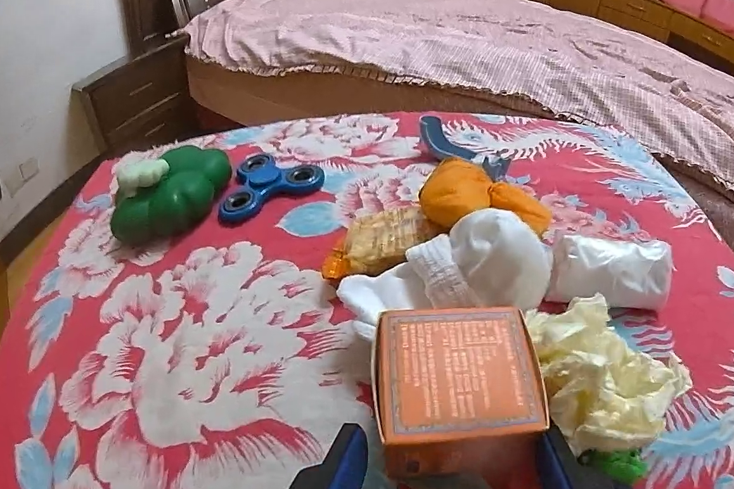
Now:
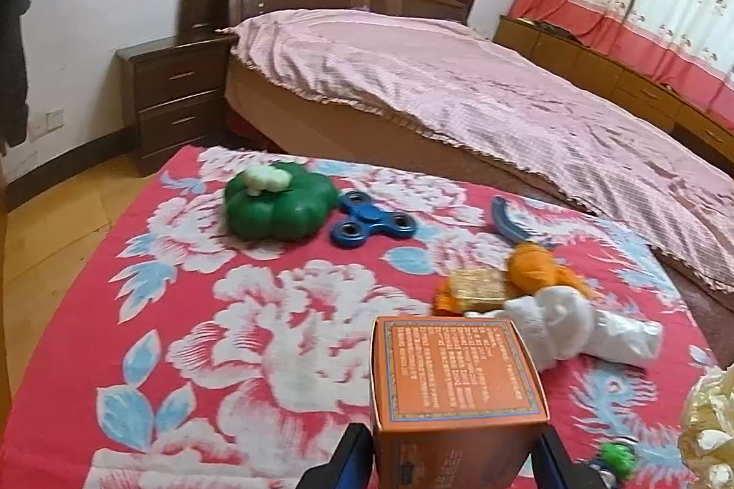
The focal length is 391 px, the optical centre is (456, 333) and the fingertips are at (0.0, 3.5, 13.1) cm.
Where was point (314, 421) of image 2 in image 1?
[176, 457]
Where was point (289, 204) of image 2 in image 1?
[167, 193]
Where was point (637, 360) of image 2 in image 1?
[638, 298]
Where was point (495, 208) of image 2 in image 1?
[425, 129]
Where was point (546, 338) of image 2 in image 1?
[468, 294]
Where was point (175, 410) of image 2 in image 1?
[66, 457]
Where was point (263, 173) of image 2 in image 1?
[136, 169]
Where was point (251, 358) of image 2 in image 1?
[123, 387]
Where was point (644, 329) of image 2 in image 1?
[642, 254]
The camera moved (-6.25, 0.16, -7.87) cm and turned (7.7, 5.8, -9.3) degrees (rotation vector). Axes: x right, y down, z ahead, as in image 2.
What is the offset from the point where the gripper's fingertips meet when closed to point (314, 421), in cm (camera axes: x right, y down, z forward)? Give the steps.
Same point in image 1: (176, 457)
Lens distortion: too large to triangulate
Depth by eye ~ 18.4 cm
Right of the camera ~ -7.2 cm
Down from the camera ~ 4.4 cm
From the fingertips = (right, down, depth) - fingertips = (-7.2, 4.4, 18.4) - (0.0, 3.5, 13.1) = (-7.2, 0.9, 5.3) cm
Is that point where the fingertips would close? no
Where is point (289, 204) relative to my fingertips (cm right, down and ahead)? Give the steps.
Same point in image 1: (167, 193)
Lens distortion: too large to triangulate
Depth by eye ~ 25.0 cm
Right of the camera ~ -11.9 cm
Down from the camera ~ -9.2 cm
From the fingertips = (right, down, depth) - fingertips = (-11.9, -9.2, 25.0) - (0.0, 3.5, 13.1) = (-11.9, -12.7, 11.9) cm
Is that point where the fingertips would close? no
